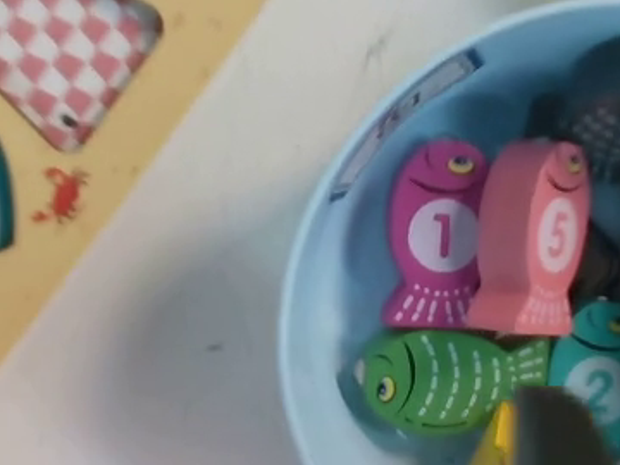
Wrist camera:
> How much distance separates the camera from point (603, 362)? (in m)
It's 0.209 m away.
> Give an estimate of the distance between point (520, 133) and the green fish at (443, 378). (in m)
0.053 m or so.
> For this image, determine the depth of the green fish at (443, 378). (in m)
Depth: 0.206 m.
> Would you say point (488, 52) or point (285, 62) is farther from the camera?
Point (285, 62), I'd say.
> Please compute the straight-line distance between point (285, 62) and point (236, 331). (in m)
Estimated: 0.060 m.
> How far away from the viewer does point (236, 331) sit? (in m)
It's roughly 0.233 m from the lens.
